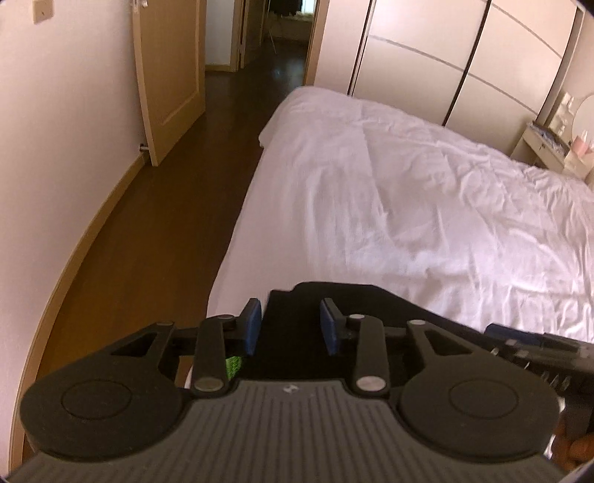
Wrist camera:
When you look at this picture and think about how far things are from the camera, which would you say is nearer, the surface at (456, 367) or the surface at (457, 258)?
surface at (456, 367)

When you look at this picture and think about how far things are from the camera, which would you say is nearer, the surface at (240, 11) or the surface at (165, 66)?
surface at (165, 66)

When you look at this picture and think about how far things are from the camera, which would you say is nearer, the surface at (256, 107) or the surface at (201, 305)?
surface at (201, 305)

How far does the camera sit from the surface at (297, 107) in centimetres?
83.1

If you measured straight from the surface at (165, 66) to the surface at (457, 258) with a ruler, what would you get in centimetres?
153.7

